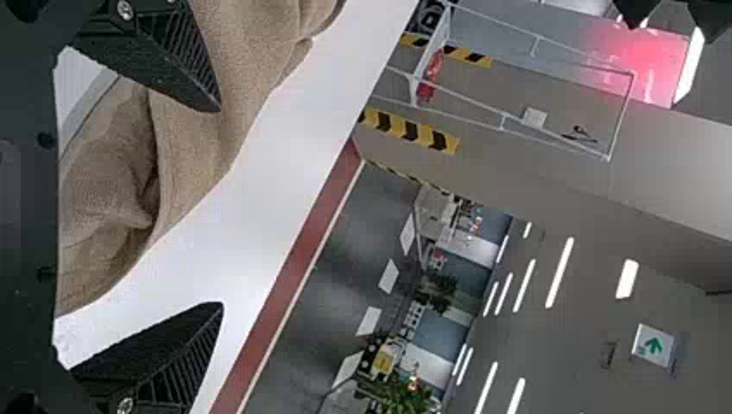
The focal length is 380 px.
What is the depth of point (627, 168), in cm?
208.2
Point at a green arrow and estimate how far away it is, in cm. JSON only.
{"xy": [655, 347], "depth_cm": 259.8}
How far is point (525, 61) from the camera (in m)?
2.378
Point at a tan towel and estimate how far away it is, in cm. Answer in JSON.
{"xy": [151, 152], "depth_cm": 27.2}
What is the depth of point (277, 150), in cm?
47.9
